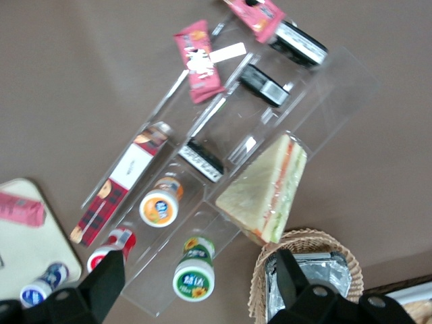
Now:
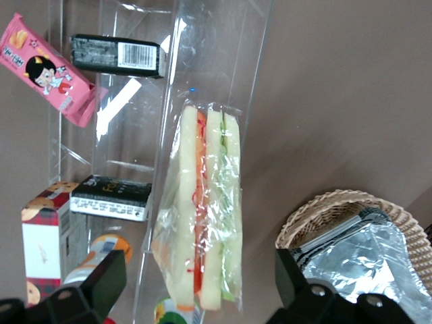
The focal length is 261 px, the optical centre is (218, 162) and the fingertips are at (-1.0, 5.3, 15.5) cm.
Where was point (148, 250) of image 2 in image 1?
[207, 201]
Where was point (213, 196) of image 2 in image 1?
[284, 188]
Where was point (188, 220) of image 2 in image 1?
[271, 193]
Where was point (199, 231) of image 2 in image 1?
[273, 201]
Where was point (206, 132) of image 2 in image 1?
[291, 154]
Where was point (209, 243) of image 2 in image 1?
[274, 210]
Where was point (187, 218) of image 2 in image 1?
[271, 192]
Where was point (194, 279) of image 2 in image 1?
[264, 222]
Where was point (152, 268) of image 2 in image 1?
[202, 214]
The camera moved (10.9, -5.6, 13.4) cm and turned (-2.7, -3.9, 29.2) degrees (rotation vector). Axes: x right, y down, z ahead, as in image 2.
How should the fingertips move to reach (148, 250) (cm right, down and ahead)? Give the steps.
Same point in image 1: (207, 201)
Lens distortion: small
With the camera's turn undone = (207, 201) rotated by (2.7, 3.9, -29.2) degrees = (241, 185)
Shift in x = 241 - 148 = 93 px
Pixels from centre = 241 - 218 = 23 px
Depth = (focal length * move right - pixels from centre * move ahead) / shift = (261 * 10.9 - 23 * 13.4) / 93 = (2844.9 - 308.2) / 93 = 2536.7 / 93 = 27.3 cm
Right of the camera ~ -7.4 cm
Down from the camera ~ 9.3 cm
Offset = (right, down, depth) - fingertips = (-7.4, 9.3, 27.3) - (-1.0, 5.3, 15.5) = (-6.4, 4.0, 11.8) cm
Between the fingers? no
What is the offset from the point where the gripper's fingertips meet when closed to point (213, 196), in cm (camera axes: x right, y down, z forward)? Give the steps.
Same point in image 1: (284, 188)
Lens distortion: small
With the camera's turn undone = (284, 188) rotated by (2.7, 3.9, -29.2) degrees = (304, 136)
Shift in x = 304 - 213 = 91 px
Pixels from centre = 304 - 218 = 86 px
Depth = (focal length * move right - pixels from centre * move ahead) / shift = (261 * 10.9 - 86 * 13.4) / 91 = (2844.9 - 1152.4) / 91 = 1692.5 / 91 = 18.6 cm
Right of the camera = (x - centre x) * depth / focal length = (213 - 218) * 18.6 / 261 = -0.4 cm
Down from the camera = (y - centre y) * depth / focal length = (196 - 162) * 18.6 / 261 = 2.4 cm
Offset = (right, down, depth) - fingertips = (-0.4, 2.4, 18.6) - (-1.0, 5.3, 15.5) = (0.6, -2.9, 3.1) cm
Between the fingers? no
